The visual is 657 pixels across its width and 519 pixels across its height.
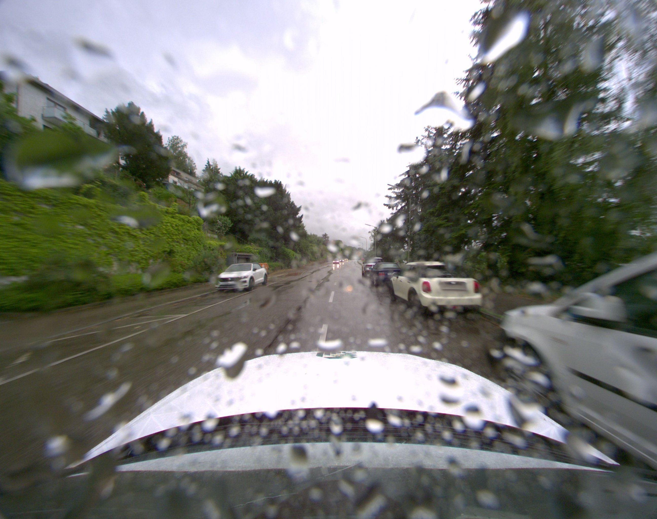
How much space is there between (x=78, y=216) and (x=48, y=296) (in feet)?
13.9

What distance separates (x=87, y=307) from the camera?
8.35 metres

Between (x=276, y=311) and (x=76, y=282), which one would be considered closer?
(x=276, y=311)

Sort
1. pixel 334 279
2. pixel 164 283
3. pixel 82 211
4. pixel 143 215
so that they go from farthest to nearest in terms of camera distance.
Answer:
1. pixel 334 279
2. pixel 143 215
3. pixel 164 283
4. pixel 82 211

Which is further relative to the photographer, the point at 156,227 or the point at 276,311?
the point at 156,227

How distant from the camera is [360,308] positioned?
7.56 m

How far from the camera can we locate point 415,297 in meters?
6.39

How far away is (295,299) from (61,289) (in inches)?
289

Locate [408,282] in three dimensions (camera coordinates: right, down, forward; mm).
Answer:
(2154, 700, 7037)

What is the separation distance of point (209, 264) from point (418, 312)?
14289 mm

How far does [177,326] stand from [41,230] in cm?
734

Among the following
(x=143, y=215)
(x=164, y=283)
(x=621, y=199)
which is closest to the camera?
(x=621, y=199)

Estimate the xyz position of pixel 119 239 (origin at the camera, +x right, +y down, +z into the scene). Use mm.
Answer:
(-10251, -857, 11808)

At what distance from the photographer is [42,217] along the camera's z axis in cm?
872

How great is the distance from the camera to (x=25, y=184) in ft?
27.2

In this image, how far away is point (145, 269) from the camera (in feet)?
43.0

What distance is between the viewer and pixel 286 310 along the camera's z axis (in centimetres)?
739

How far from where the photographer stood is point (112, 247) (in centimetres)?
1136

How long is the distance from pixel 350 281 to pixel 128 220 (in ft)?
40.8

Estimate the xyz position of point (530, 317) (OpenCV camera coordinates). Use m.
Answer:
(1.96, 0.58, 2.45)

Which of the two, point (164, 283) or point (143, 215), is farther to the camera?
point (143, 215)

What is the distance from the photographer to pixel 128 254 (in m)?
12.1

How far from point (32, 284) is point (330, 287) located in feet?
34.5
